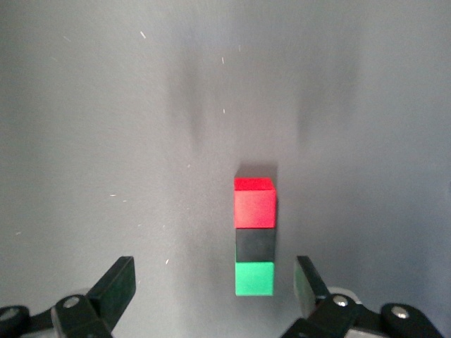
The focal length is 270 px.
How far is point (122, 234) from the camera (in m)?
0.272
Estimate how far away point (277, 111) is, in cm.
24.3
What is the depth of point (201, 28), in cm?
22.6
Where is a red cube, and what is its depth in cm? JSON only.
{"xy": [256, 191], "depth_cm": 22.6}
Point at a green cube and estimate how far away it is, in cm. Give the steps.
Location: (254, 276)
Edges: (235, 278), (273, 278)
Span in pixels = 273 − 235 = 38 px
Real span ≈ 3.3 cm
Depth = focal length × real span / span in pixels = 270 × 3.3 / 38 = 23.4 cm
